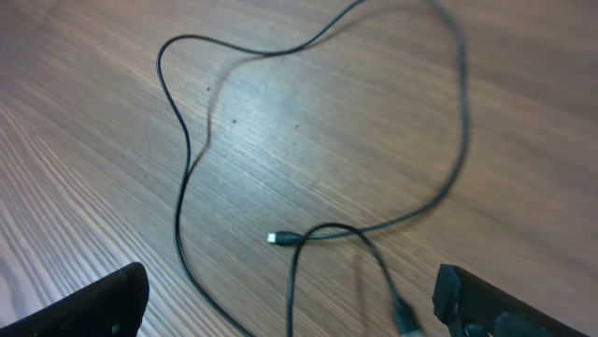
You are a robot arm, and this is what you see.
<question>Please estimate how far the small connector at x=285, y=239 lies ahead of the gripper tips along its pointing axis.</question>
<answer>12.7 cm.</answer>
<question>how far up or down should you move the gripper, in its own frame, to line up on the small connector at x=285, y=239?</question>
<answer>8.3 cm down.</answer>
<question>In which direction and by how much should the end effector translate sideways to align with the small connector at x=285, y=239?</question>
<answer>0.9 cm left.</answer>
